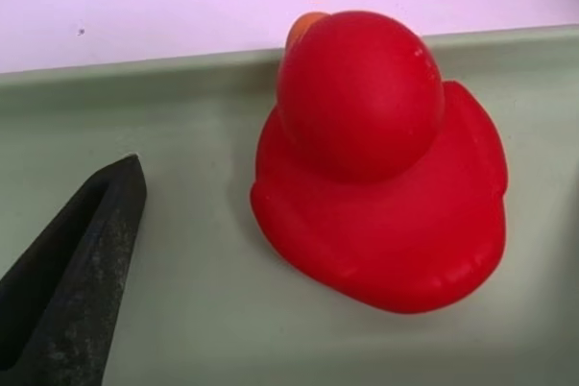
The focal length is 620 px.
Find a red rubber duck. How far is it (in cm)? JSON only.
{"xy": [379, 178], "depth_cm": 10.4}
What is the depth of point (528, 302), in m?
0.123
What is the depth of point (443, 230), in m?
0.106
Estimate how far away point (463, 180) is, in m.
0.108
